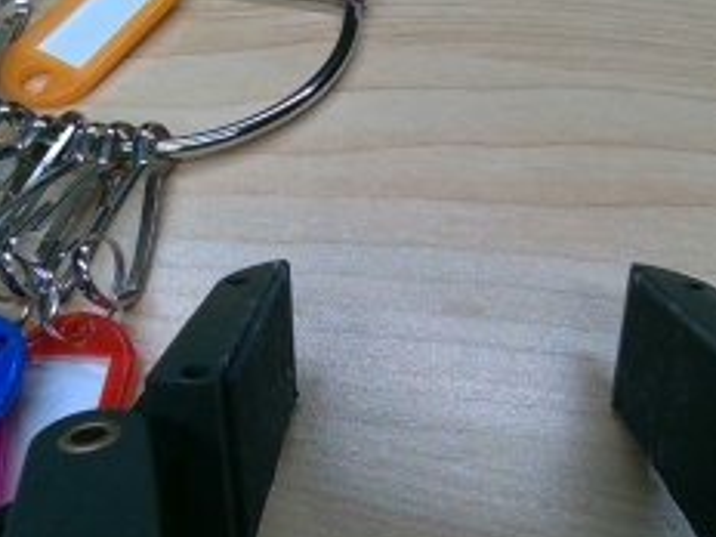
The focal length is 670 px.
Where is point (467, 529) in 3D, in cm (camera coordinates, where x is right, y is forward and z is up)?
(1.6, 9.8, -3.9)

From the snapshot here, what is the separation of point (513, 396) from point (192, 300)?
0.189 ft

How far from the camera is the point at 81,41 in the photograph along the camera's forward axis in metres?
0.15

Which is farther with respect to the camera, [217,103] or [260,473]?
[217,103]

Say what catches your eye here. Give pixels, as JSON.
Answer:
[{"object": "ring", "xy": [211, 63]}]

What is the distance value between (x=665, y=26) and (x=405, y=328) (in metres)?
0.10

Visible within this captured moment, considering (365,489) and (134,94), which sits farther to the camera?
(134,94)

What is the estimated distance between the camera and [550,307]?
0.379ft

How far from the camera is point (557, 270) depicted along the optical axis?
0.12 meters

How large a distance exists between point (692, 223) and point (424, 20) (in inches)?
2.94

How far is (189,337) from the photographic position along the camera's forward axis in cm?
7.6

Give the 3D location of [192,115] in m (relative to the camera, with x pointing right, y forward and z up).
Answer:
(-0.034, 0.142, 0.031)

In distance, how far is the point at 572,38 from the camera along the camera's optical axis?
14.9 centimetres

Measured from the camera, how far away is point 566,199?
12.7 cm

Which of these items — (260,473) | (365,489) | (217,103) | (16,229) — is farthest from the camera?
(217,103)

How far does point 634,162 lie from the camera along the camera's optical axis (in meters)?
0.13

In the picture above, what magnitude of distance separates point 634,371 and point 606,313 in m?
0.03

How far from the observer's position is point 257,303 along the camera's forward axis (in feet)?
0.28
